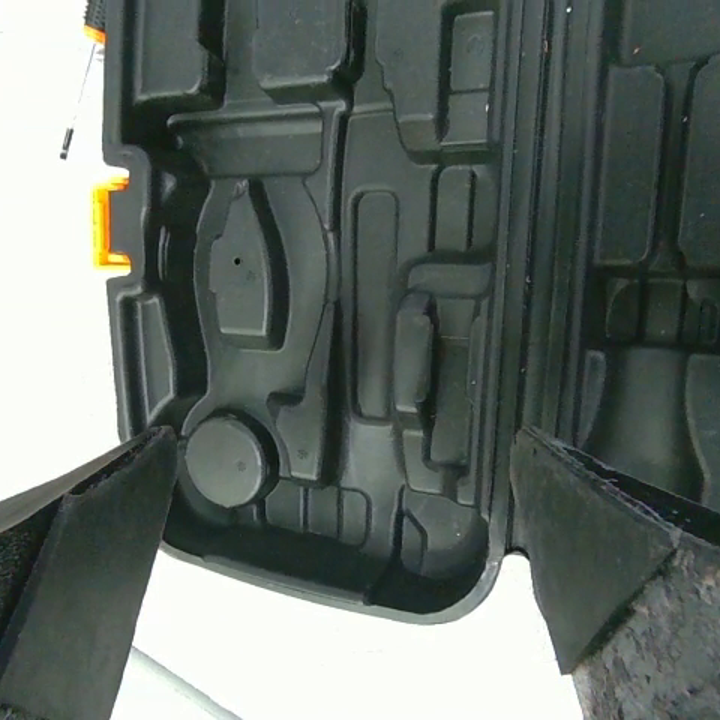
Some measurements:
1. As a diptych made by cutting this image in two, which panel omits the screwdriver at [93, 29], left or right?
right
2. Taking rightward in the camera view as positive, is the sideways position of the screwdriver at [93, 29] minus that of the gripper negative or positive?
negative
